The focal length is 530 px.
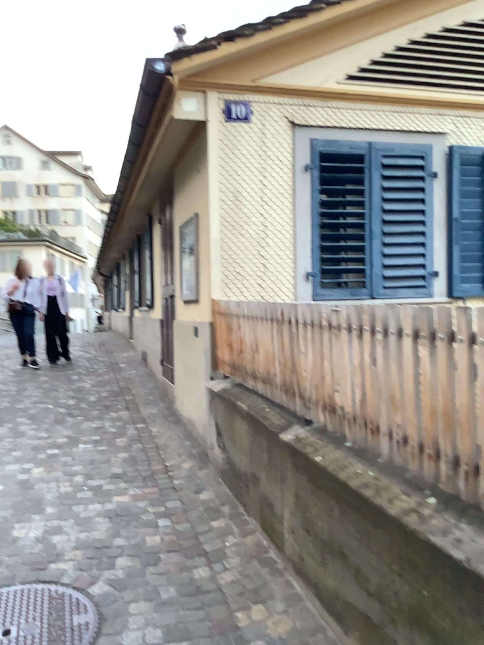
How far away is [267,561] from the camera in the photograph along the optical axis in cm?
259

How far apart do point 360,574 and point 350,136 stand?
3.43 m

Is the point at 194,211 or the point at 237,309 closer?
the point at 237,309

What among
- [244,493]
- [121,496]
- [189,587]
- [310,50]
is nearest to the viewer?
[189,587]

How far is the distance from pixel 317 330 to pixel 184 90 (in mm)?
2596

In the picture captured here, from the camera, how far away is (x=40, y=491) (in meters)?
3.45

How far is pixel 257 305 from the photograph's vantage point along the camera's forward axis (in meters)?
2.97

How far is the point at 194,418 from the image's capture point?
4582 mm

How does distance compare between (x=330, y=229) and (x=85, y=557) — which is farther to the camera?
(x=330, y=229)

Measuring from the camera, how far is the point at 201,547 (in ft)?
9.09

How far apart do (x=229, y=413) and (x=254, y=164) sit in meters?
1.97

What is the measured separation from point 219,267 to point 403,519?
2731 millimetres

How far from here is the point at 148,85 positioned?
13.3ft

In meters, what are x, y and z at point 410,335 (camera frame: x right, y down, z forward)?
(0.54, 0.06, 1.70)

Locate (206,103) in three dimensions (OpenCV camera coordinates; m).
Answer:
(-0.26, -1.61, 4.06)

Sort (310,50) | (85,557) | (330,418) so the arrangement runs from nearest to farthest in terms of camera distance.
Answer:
(330,418) → (85,557) → (310,50)

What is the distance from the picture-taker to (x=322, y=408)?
7.60 ft

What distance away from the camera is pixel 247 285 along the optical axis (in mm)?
4109

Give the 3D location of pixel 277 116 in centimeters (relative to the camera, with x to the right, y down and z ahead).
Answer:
(29, -157, 420)

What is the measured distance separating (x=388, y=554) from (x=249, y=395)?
5.35ft

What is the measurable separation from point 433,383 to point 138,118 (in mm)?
3678

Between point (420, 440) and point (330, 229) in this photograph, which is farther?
point (330, 229)

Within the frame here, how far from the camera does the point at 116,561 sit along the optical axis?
103 inches
